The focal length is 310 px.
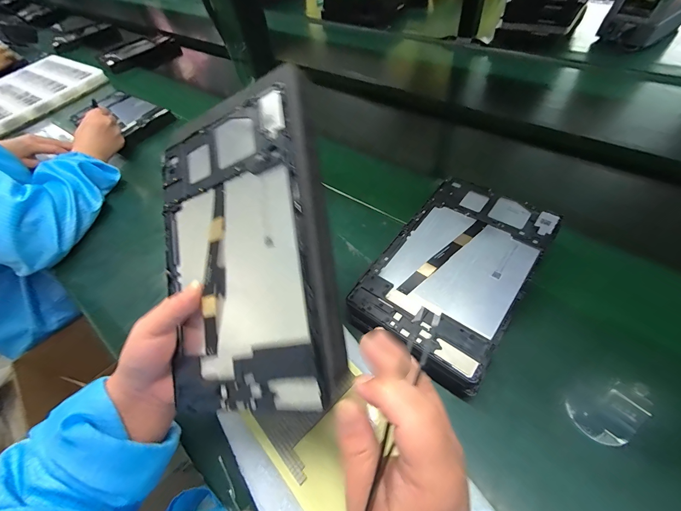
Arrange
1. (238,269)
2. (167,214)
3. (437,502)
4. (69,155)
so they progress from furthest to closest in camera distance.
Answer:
1. (69,155)
2. (167,214)
3. (238,269)
4. (437,502)

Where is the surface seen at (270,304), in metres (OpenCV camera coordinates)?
(-0.051, 0.036, 0.222)

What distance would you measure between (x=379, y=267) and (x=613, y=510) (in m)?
0.289

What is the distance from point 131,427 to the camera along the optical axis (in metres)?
0.257

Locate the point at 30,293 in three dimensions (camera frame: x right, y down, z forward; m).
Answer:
(-0.579, 0.071, 0.571)

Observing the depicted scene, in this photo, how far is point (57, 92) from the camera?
0.843 meters

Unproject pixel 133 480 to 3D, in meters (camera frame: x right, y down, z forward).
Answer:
(-0.171, 0.186, 0.252)

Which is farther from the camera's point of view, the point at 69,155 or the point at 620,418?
the point at 69,155

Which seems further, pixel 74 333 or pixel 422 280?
pixel 74 333

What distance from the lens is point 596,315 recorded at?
1.192 feet

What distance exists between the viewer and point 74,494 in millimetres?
241

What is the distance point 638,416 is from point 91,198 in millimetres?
763

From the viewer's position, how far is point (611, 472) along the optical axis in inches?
10.43

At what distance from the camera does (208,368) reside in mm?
242

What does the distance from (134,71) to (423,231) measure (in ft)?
3.773

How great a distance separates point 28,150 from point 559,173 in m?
1.140

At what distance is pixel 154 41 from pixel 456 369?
1.410m

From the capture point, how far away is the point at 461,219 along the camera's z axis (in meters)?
0.384

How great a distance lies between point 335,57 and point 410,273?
1170 millimetres

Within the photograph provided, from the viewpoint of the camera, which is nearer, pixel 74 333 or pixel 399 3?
pixel 74 333

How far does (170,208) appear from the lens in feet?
0.934

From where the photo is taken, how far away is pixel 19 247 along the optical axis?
0.448 m

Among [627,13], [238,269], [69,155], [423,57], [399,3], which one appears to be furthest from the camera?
[423,57]
